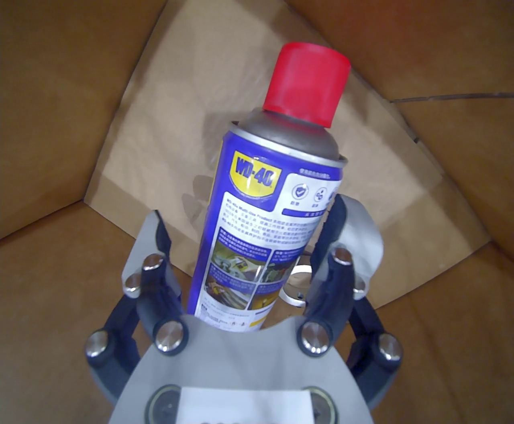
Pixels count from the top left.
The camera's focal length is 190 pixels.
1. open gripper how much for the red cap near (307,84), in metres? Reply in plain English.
A gripper closing on the red cap near (307,84) needs an opening of about 0.03m.
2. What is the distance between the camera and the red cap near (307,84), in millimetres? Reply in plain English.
The depth of the red cap near (307,84) is 74mm.
